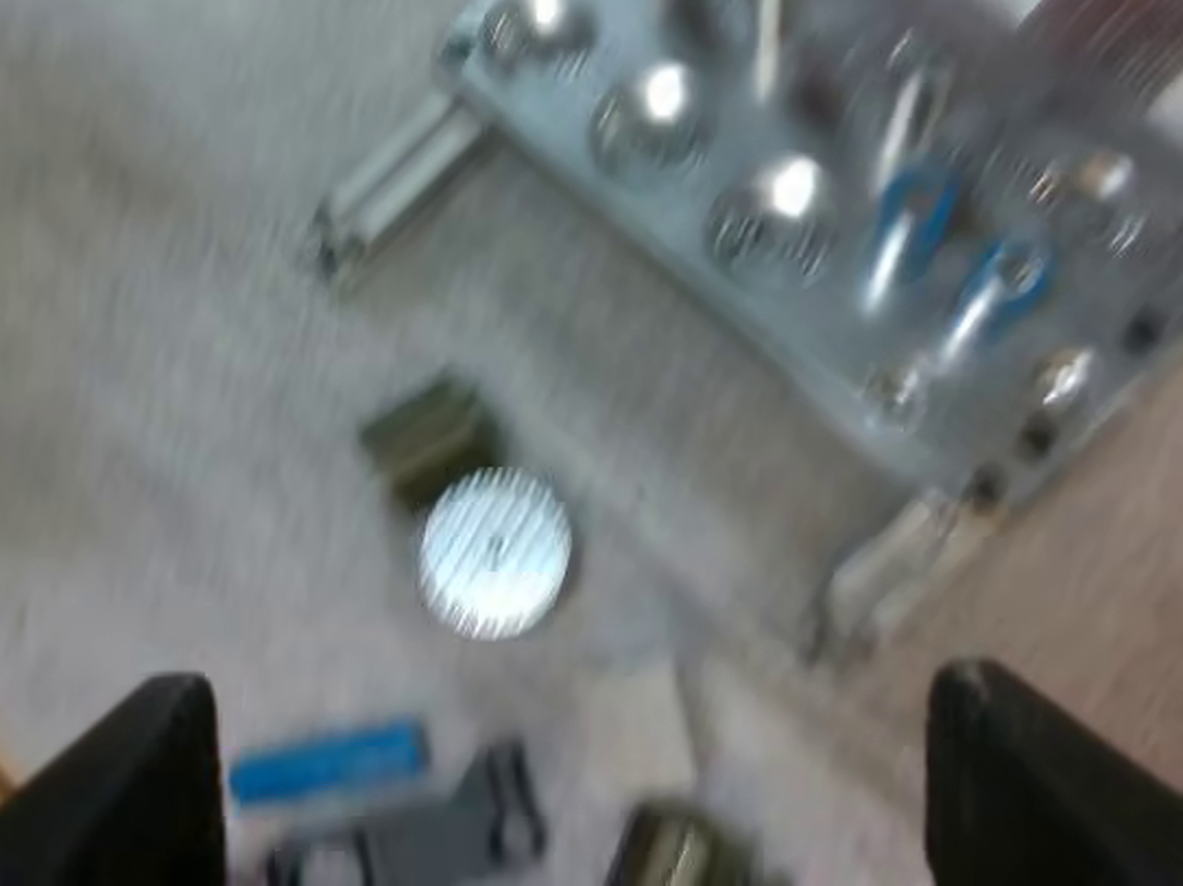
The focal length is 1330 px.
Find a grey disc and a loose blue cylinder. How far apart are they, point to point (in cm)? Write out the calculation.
Grey disc: pixel (496, 551), depth ≈ 43.2 cm
Loose blue cylinder: pixel (328, 762), depth ≈ 44.4 cm
Difference in the image plane ≈ 9.1 cm
Depth difference = 44.4 − 43.2 = 1.2 cm
Straight-line distance = √(difference in the image plane² + depth difference²) = √(9.1² + 1.2²) = 9.2 cm
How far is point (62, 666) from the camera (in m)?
0.476
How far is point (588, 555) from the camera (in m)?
0.454
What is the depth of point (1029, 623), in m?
0.428
